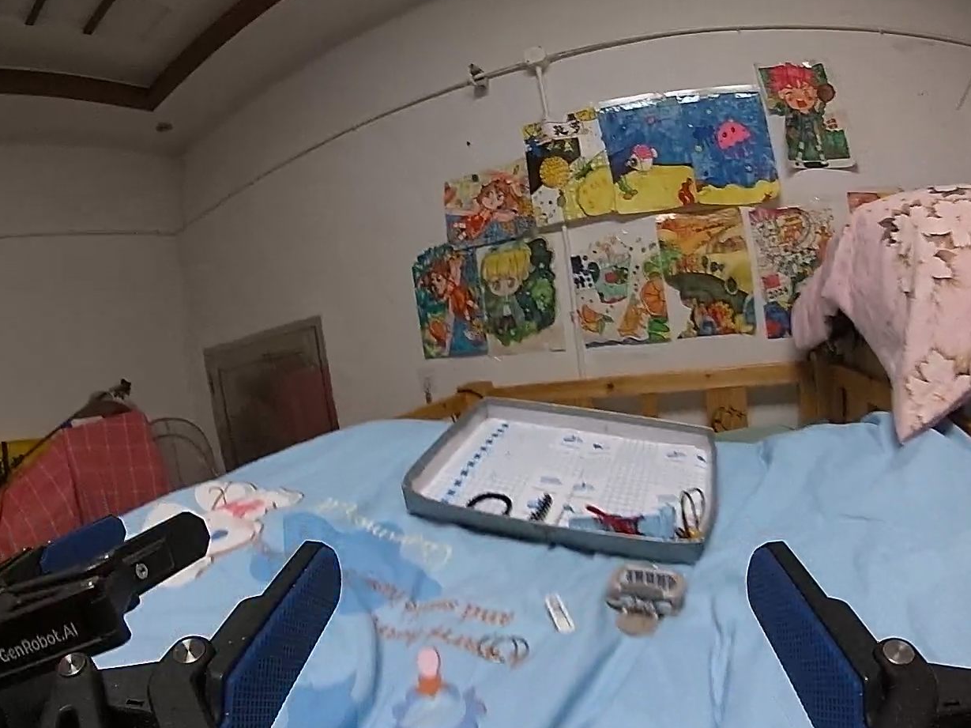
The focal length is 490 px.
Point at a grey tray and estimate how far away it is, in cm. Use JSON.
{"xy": [564, 418], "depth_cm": 72.5}
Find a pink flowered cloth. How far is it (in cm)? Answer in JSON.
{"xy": [920, 275], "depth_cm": 49.3}
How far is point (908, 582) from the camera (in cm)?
25.6
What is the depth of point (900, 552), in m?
0.289
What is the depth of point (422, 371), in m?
1.666
